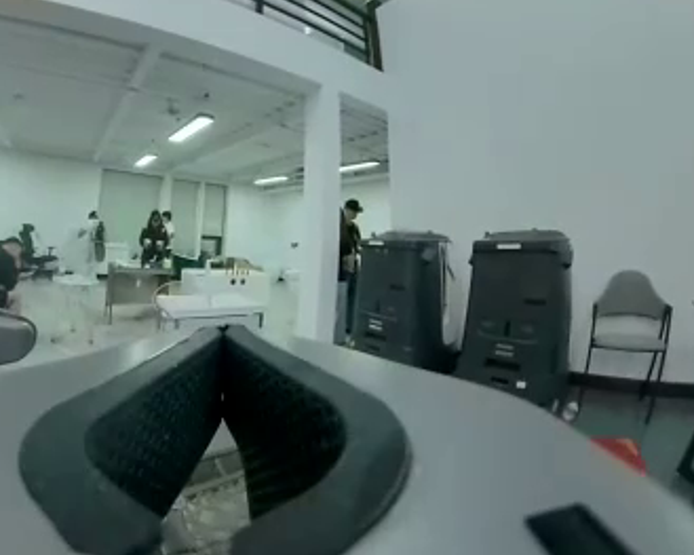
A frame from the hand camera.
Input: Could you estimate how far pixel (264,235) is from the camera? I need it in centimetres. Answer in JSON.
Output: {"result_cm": 630}
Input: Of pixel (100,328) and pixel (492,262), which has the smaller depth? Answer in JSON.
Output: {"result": "pixel (492,262)"}
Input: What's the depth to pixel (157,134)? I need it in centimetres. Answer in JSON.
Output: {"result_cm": 365}
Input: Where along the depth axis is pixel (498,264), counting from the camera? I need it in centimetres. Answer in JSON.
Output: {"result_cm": 192}
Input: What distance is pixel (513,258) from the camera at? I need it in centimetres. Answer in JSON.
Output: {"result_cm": 187}
